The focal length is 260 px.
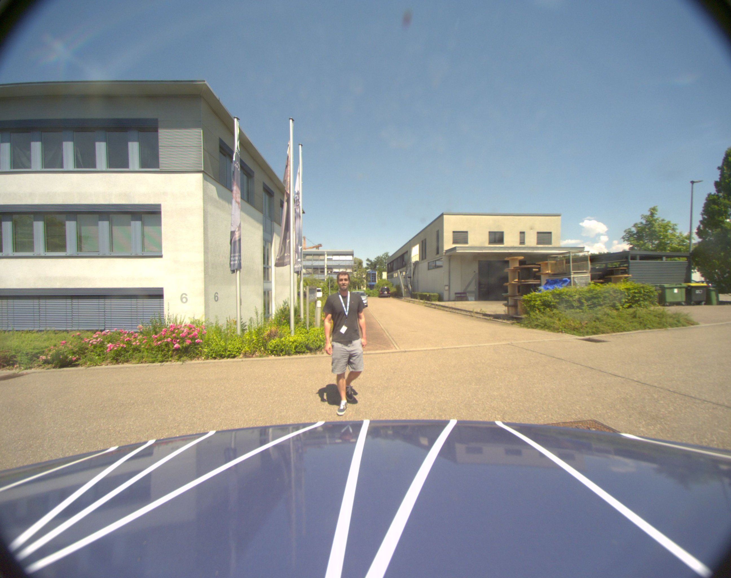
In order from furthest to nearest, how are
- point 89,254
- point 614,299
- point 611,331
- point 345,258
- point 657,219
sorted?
point 345,258, point 657,219, point 89,254, point 614,299, point 611,331

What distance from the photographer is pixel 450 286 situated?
26.5 metres

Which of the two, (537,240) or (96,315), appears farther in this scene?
(537,240)

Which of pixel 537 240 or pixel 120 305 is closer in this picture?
pixel 120 305

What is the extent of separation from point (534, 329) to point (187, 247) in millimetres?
13201

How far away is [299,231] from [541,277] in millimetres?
11349

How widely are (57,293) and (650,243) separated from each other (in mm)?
39932

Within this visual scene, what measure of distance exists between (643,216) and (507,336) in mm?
25327

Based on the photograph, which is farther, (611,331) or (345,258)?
(345,258)

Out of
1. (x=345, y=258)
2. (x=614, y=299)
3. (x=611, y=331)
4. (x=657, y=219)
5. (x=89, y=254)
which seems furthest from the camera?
(x=345, y=258)

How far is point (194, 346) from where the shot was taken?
6407 millimetres

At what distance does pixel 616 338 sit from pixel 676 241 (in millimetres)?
22517

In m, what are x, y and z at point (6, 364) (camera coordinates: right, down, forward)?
(-8.64, 1.73, 6.15)

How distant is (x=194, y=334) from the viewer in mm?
6858

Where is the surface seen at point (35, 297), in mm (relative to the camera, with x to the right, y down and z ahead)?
(-12767, 214, 9872)

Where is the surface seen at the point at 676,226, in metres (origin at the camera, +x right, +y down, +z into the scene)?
(25.48, -5.40, 21.12)

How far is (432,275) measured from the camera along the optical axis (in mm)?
30437

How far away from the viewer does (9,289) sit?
9.86 metres

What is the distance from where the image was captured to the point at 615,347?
6817 millimetres

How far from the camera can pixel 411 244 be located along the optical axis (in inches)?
1630

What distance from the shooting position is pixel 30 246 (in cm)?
1017

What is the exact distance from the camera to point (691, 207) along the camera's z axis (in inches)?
694

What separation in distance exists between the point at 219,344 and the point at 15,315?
33.2ft
